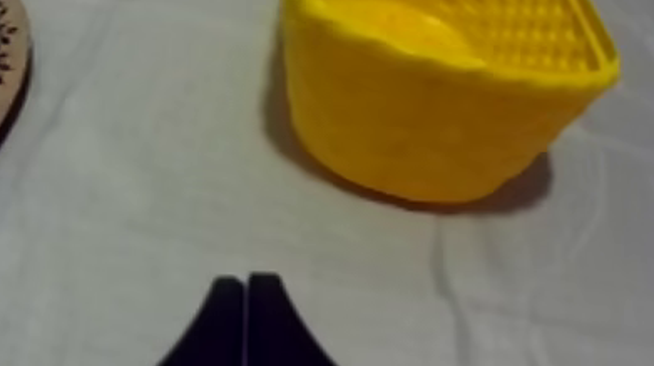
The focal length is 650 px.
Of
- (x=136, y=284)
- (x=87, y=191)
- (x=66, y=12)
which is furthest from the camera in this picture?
(x=66, y=12)

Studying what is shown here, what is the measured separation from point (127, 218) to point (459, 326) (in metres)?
0.174

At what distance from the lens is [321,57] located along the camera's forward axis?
298 mm

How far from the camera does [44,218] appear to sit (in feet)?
0.981

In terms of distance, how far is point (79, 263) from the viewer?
0.288 metres

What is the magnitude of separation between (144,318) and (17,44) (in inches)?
7.66

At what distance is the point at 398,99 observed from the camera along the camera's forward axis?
301mm

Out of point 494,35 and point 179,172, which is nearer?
point 179,172

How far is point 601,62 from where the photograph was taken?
0.333 m

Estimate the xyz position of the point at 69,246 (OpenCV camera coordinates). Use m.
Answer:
(-0.122, 0.031, 0.293)

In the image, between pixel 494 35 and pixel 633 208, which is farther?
pixel 494 35

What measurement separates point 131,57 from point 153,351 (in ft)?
0.663

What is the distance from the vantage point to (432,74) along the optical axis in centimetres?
28.4

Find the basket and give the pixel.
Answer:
(425, 49)

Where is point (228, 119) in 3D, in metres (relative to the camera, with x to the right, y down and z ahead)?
(-0.058, -0.037, 0.376)

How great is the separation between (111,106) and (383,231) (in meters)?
0.170

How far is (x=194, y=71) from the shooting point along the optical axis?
39.7 cm

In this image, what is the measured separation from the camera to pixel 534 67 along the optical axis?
40.9 centimetres
